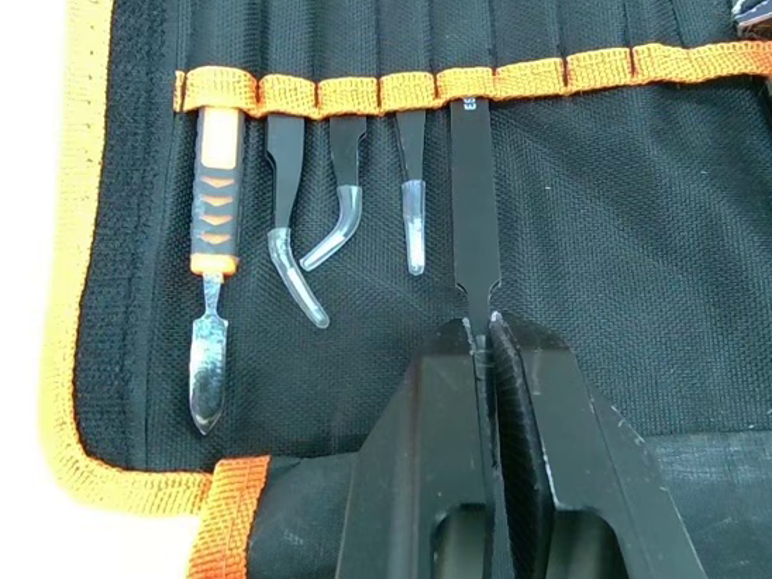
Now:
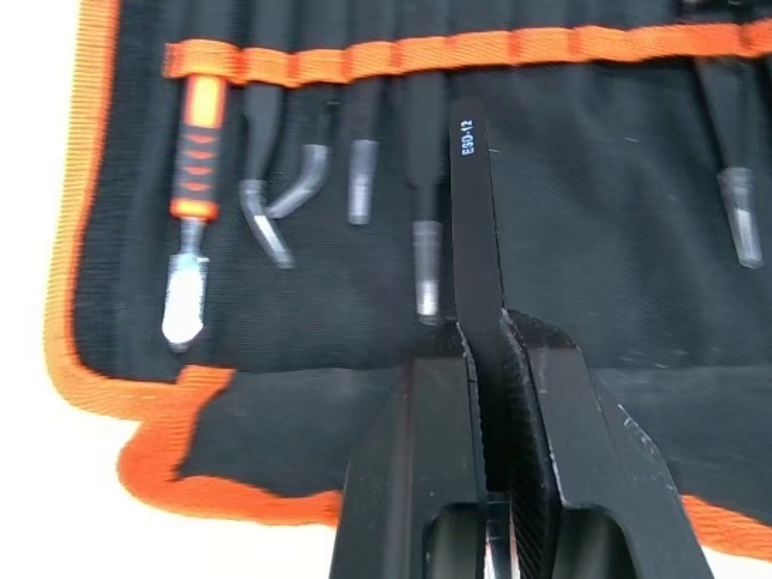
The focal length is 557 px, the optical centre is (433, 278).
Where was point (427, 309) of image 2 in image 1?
hidden
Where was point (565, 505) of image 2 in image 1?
on the gripper
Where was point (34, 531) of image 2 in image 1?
out of view
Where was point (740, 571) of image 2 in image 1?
out of view
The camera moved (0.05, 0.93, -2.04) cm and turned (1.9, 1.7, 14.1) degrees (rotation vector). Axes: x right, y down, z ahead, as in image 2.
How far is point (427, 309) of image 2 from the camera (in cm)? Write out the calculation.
Same point in image 1: hidden, so can't triangulate
Estimated depth ~ 14.2 cm
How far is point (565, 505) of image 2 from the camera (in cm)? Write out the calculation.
Same point in image 1: it moves with the camera, so can't triangulate
Estimated depth ~ 5.7 cm
